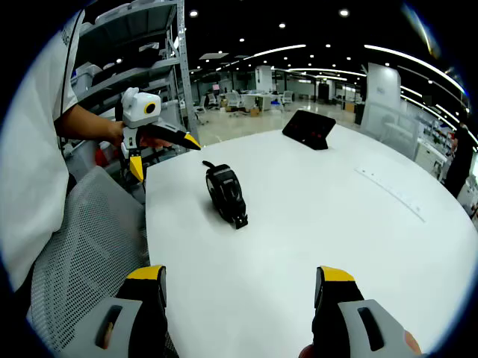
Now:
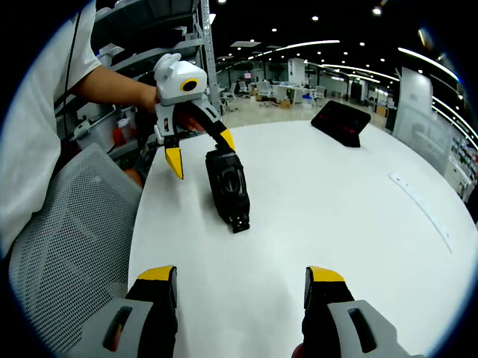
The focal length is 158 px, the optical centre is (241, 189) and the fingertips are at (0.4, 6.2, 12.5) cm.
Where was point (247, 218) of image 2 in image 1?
[245, 216]
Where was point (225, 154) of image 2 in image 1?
[222, 169]
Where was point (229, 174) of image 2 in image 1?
[230, 184]
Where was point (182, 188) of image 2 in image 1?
[183, 201]
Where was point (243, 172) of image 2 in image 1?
[238, 182]
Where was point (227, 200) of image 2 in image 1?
[229, 204]
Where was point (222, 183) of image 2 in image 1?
[225, 191]
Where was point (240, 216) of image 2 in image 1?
[239, 216]
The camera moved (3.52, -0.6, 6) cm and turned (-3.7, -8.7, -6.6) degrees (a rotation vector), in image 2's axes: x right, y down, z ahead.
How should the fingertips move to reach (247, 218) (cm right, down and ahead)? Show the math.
In image 1: (245, 216)
Lens distortion: small
With the camera's turn undone = (245, 216) rotated by (3.7, 8.7, 6.6) degrees = (267, 208)
Disparity in x = 267 - 247 = 20 px
Pixels from centre = 267 - 241 = 26 px
Depth = (focal length * move right - pixels from centre * move ahead) / disparity = (158 * 3.52 - 26 * 6) / 20 = (556.16 - 156) / 20 = 400.16 / 20 = 20.0 cm
Right of the camera = (x - centre x) * depth / focal length = (247 - 241) * 20.0 / 158 = 0.8 cm
Down from the camera = (y - centre y) * depth / focal length = (218 - 189) * 20.0 / 158 = 3.7 cm
Offset = (right, down, depth) - fingertips = (0.8, 3.7, 20.0) - (0.4, 6.2, 12.5) = (0.4, -2.5, 7.5) cm
Between the fingers? no
